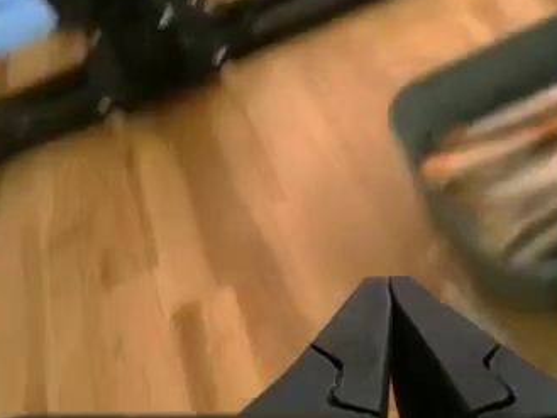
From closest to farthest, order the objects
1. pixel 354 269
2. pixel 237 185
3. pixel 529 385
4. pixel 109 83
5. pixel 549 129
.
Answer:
1. pixel 529 385
2. pixel 549 129
3. pixel 354 269
4. pixel 237 185
5. pixel 109 83

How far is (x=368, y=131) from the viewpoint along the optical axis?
0.409m

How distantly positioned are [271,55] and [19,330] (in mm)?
298

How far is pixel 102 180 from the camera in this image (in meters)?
0.465

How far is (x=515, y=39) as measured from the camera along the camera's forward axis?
1.020 feet

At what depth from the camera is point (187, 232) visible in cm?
40.5

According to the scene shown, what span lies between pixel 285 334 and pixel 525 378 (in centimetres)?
27.9

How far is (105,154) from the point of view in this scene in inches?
18.99

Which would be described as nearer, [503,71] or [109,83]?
[503,71]

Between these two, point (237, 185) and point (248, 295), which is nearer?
point (248, 295)

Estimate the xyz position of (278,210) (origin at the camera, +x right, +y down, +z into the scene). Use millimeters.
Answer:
(1, 1, 391)

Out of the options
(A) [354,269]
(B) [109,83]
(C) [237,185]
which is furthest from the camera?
(B) [109,83]

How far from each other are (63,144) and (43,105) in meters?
0.043

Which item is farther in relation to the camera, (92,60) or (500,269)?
(92,60)

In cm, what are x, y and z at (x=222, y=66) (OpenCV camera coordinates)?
(-4.9, -12.8, 49.8)

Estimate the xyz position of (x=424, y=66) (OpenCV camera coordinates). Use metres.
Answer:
(0.118, -0.115, 0.432)

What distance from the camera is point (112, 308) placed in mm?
386

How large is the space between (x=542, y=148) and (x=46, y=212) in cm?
37.5

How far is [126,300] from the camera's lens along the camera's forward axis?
386 millimetres

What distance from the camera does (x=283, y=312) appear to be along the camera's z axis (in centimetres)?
34.3

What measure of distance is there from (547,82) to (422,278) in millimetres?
147

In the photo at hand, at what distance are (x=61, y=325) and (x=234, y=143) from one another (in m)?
0.181

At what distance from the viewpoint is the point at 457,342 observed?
0.236ft
